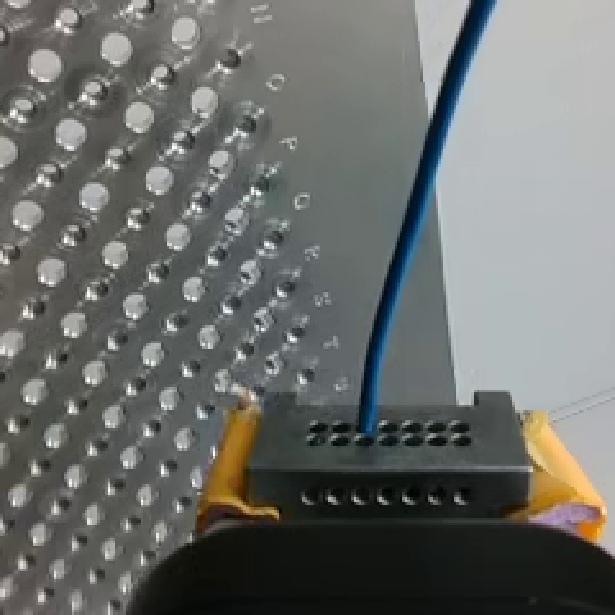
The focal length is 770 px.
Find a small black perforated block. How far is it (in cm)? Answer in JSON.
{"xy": [442, 462], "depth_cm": 11.0}
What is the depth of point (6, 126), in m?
0.22
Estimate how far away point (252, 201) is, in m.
0.26
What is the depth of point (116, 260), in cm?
24.8
